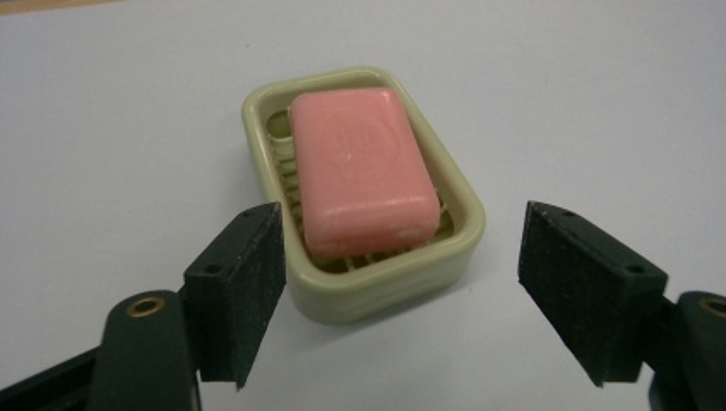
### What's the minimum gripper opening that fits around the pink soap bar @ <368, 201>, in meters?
approx. 0.051 m

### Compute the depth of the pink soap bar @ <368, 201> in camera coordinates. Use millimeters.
approx. 143 mm

